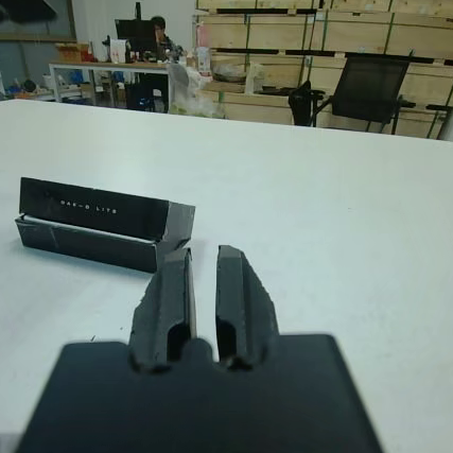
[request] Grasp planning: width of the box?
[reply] 48 mm.
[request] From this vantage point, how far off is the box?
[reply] 220 mm.
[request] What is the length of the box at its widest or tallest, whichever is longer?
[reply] 124 mm.
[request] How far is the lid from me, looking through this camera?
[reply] 216 mm.
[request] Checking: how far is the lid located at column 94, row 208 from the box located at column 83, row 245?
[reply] 27 mm.
